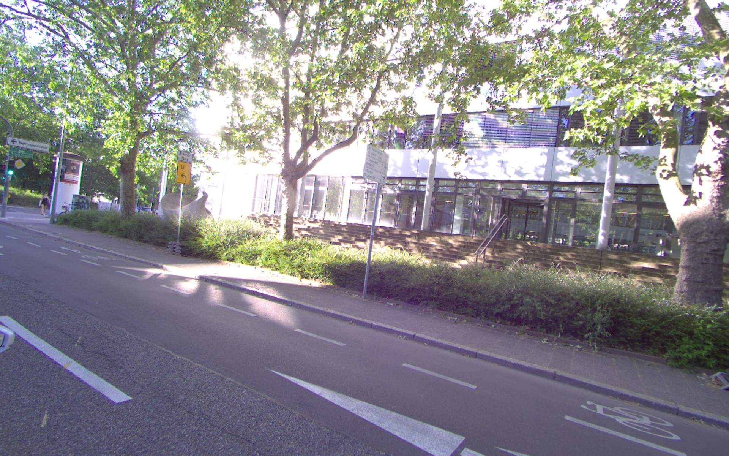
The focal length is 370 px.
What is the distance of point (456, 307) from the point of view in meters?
8.50

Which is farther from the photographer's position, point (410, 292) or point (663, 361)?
point (410, 292)

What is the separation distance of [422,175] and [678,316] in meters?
17.4

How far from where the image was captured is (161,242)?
14.2 m

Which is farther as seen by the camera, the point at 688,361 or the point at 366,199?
the point at 366,199

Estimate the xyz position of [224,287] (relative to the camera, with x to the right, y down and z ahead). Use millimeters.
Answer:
(-3442, 1162, 9111)

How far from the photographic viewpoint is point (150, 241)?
14.7m

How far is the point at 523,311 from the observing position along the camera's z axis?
24.0 feet

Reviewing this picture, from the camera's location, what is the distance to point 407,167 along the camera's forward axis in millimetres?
23393

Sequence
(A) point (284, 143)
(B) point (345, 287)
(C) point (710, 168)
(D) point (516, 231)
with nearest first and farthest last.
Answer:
1. (C) point (710, 168)
2. (B) point (345, 287)
3. (A) point (284, 143)
4. (D) point (516, 231)

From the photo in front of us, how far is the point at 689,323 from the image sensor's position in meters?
6.27

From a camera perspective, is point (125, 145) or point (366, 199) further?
point (366, 199)

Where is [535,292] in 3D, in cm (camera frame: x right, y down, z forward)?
(338, 104, 751)

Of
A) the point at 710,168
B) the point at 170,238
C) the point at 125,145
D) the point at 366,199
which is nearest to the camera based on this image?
the point at 710,168

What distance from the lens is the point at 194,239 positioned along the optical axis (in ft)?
42.8

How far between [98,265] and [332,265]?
6.07m

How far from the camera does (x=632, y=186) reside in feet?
57.4

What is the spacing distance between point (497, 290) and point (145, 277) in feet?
26.3

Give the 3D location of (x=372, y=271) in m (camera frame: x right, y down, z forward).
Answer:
(0.17, 0.85, 9.84)

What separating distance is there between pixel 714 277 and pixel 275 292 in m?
8.58

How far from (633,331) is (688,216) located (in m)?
2.34

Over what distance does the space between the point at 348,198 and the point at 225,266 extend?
1565 cm

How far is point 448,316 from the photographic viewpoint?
8.28m
